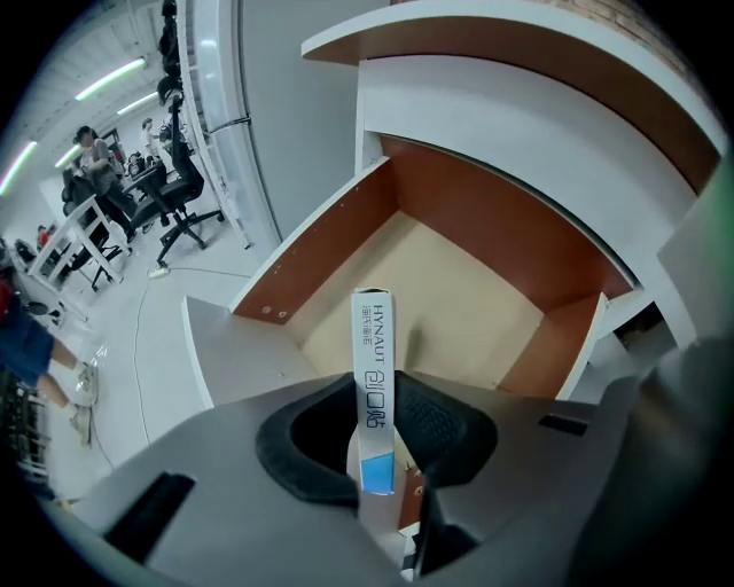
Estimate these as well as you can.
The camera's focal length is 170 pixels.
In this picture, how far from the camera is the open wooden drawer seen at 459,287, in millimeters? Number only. 226
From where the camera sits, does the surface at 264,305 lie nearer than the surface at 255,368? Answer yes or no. No
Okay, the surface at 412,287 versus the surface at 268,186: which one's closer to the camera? surface at 412,287
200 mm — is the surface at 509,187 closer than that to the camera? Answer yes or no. Yes
